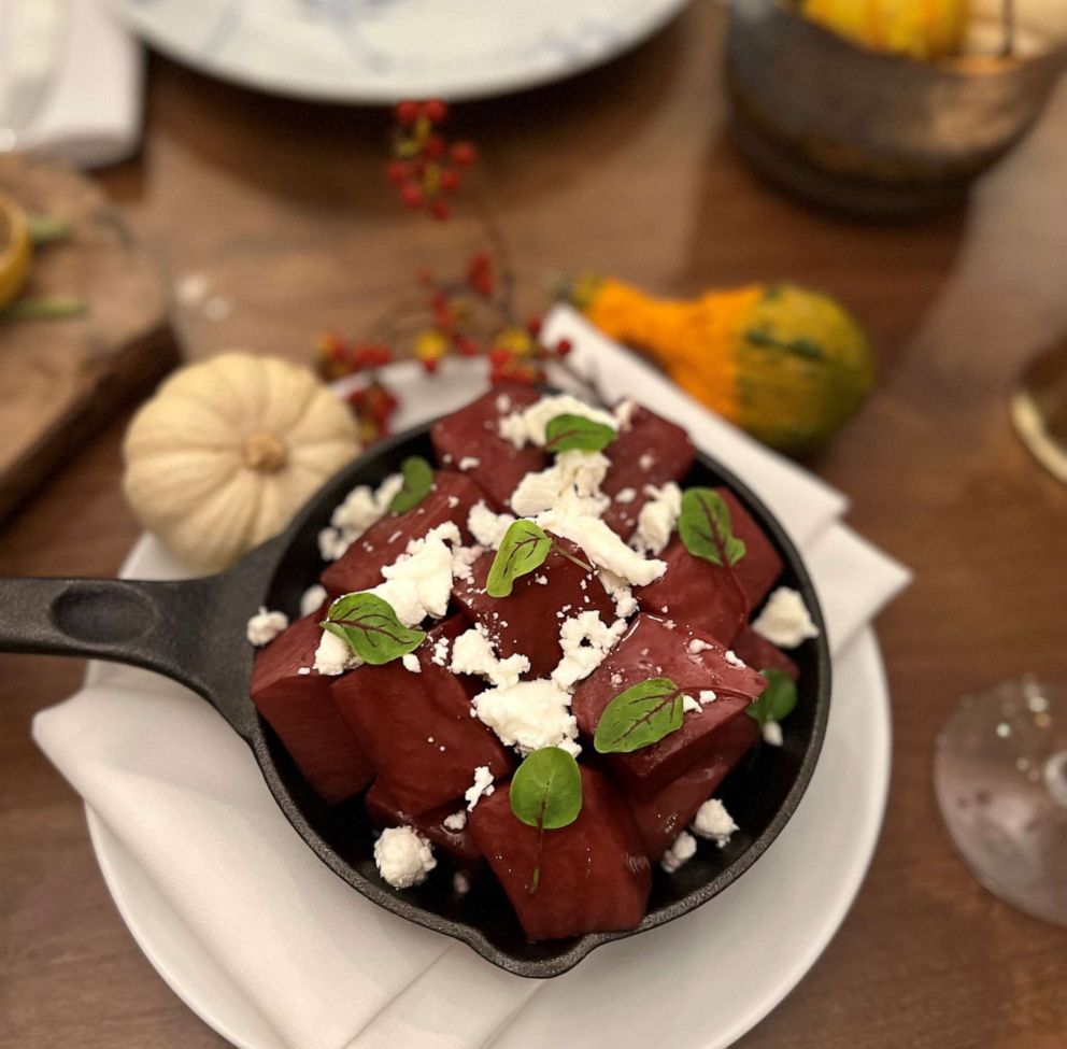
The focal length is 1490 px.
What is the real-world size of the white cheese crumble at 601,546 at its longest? 3.8 cm.
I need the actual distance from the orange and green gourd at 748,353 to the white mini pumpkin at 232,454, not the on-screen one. 19.3 cm.
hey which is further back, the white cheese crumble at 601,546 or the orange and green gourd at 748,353 The orange and green gourd.
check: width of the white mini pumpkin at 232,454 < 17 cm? Yes.
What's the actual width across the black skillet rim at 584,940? 16.2 cm.
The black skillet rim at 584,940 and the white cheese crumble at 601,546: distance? 11.2 cm.
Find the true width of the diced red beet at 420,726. 3.3 cm.
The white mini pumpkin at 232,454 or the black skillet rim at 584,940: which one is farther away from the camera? The white mini pumpkin.
